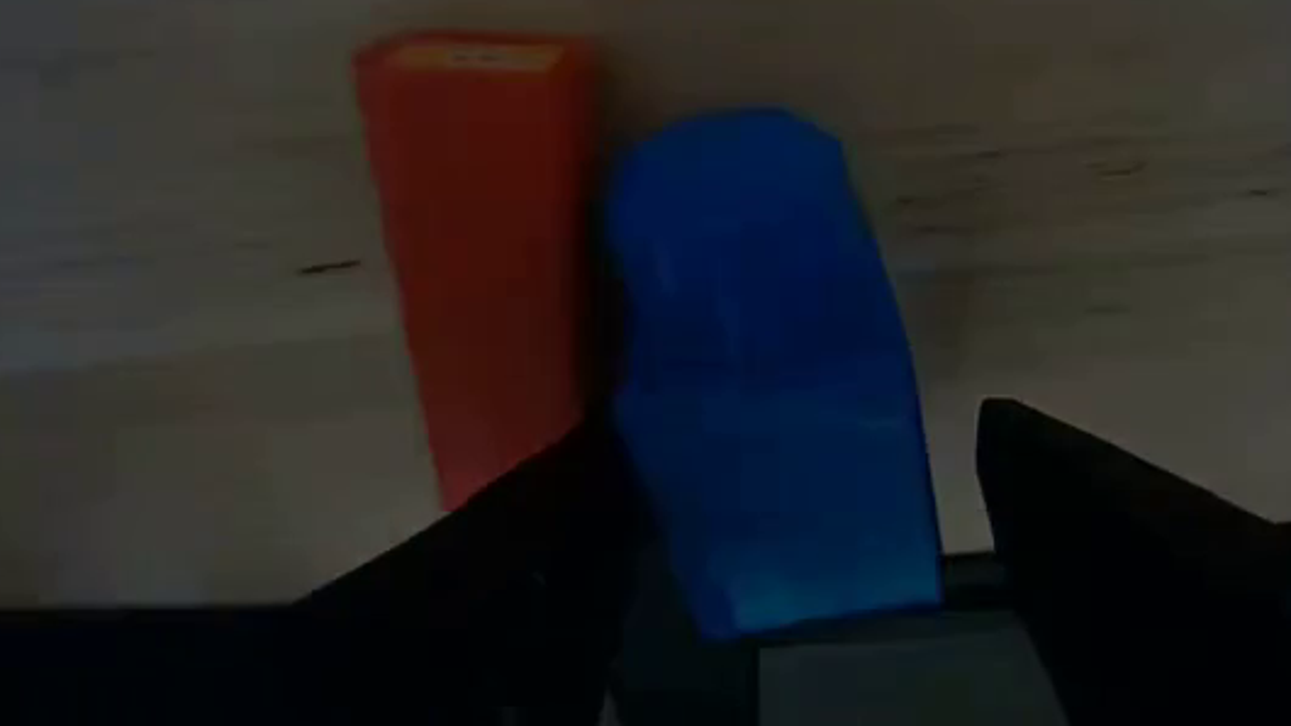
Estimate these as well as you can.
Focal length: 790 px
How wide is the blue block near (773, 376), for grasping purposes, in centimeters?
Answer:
3.3 cm
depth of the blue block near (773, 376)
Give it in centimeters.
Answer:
8.5 cm
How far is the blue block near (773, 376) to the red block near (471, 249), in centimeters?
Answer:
4.0 cm
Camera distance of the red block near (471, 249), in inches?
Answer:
3.7 in
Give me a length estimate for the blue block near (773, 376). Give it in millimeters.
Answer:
61 mm
